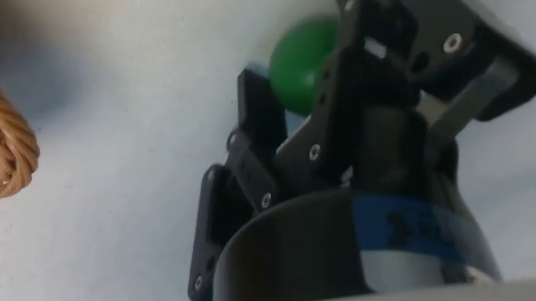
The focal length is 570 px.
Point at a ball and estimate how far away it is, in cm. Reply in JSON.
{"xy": [297, 71], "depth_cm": 24.6}
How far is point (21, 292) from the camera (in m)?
0.396
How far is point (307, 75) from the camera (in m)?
0.244
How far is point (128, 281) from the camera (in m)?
0.398
